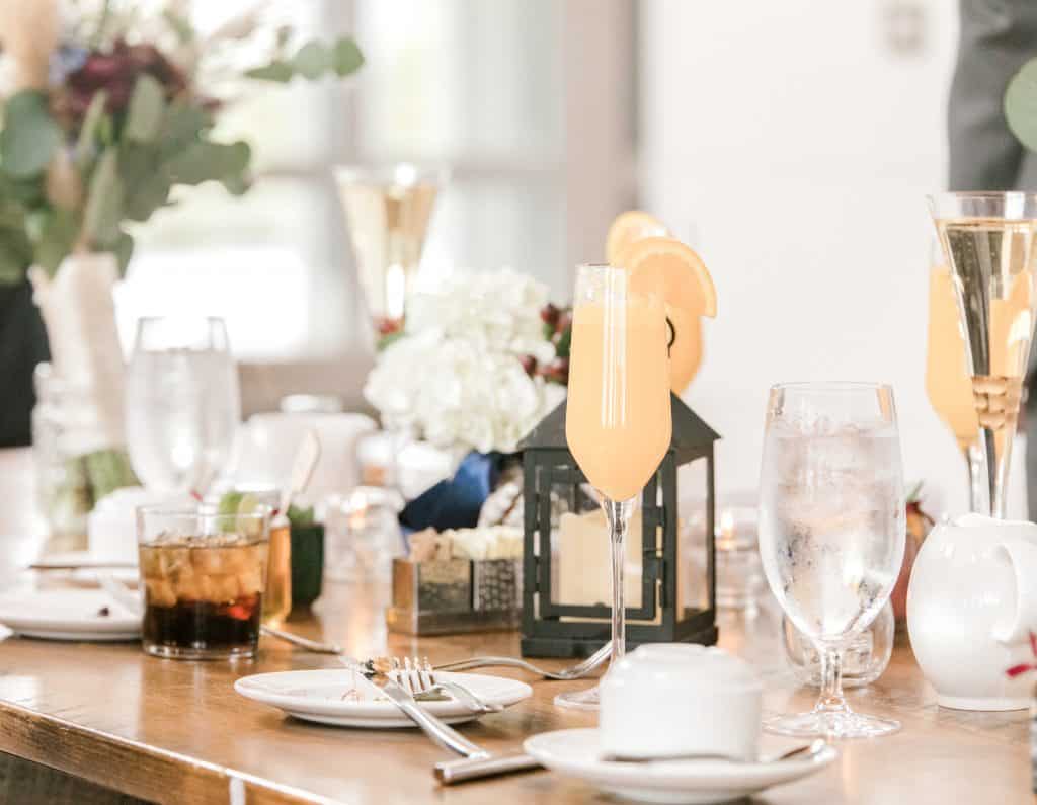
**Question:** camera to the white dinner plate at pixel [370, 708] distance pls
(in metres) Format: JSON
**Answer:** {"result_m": 1.25}

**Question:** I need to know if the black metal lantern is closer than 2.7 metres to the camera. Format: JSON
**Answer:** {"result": true}

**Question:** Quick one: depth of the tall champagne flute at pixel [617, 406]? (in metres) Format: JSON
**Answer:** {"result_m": 1.36}

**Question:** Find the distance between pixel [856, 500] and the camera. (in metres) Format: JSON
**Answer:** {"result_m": 1.28}

